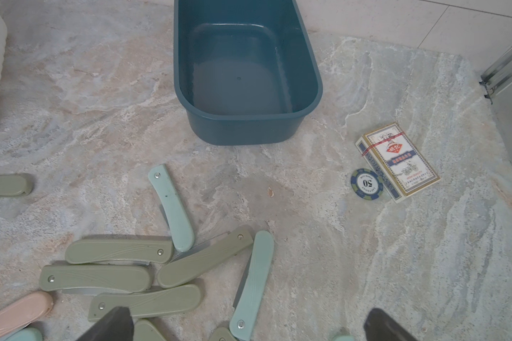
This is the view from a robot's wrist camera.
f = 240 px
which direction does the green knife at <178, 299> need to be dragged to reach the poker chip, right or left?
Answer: Right
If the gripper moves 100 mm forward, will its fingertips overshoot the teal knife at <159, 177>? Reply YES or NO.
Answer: NO
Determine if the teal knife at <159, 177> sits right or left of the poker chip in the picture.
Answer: Left
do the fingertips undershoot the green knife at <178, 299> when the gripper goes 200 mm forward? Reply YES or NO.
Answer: NO
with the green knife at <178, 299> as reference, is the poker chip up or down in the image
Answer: Up
